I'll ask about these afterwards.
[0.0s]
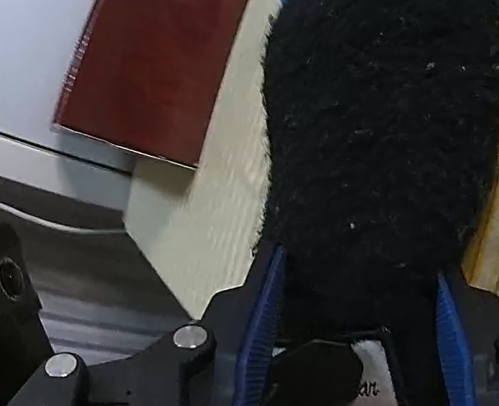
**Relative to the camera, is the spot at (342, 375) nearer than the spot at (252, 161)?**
Yes.

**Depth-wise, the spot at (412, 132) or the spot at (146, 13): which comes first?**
Looks like the spot at (412, 132).

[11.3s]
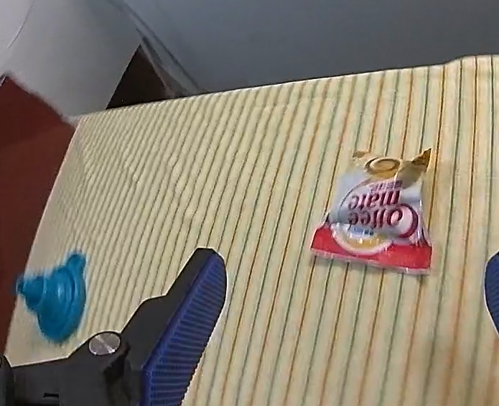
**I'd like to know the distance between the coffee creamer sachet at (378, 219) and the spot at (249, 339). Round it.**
It's about 4 inches.

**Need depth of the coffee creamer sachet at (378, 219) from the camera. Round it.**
8 inches.

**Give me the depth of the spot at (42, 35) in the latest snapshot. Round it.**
About 22 inches.

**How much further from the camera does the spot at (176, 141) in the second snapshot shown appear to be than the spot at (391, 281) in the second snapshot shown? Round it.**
Around 6 inches, I think.

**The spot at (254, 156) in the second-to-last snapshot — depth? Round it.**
Estimated at 9 inches.

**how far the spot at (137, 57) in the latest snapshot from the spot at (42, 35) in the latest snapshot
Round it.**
Looks like 8 inches.

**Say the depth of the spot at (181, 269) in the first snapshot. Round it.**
12 inches.

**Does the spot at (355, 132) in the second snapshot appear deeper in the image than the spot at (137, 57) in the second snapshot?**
No.

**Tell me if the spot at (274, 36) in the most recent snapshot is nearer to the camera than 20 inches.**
No.

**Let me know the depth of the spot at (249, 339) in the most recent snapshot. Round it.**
The spot at (249, 339) in the most recent snapshot sits about 9 inches away.

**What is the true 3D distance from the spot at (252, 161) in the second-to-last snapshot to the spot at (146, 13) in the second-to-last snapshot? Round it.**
Best guess: 5 inches.

